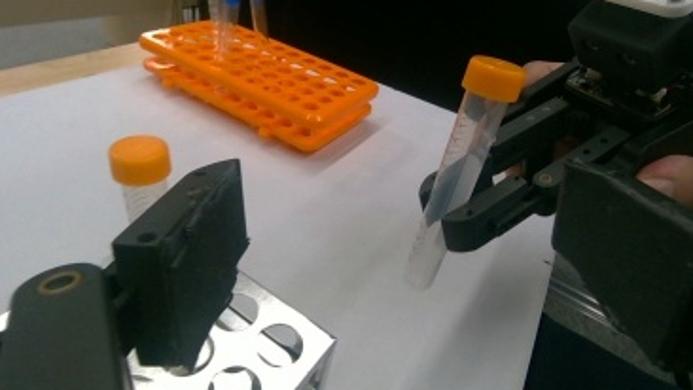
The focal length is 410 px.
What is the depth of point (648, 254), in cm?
6.9
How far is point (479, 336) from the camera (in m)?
0.268
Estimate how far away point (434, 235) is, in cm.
18.3
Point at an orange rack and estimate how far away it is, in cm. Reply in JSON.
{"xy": [288, 93], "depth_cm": 39.3}
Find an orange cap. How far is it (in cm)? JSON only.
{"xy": [139, 152], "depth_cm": 15.3}
